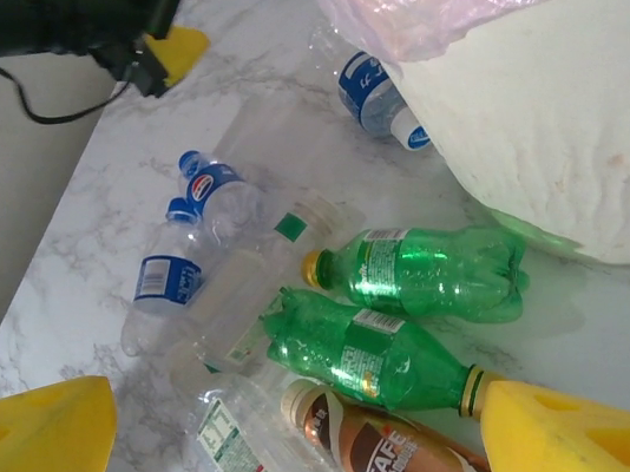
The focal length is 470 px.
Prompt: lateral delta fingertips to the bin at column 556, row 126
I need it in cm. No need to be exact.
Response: Right: 9 centimetres.

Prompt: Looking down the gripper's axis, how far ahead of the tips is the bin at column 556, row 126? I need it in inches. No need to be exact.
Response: 4 inches.

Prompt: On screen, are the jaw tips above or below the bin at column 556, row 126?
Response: Below.

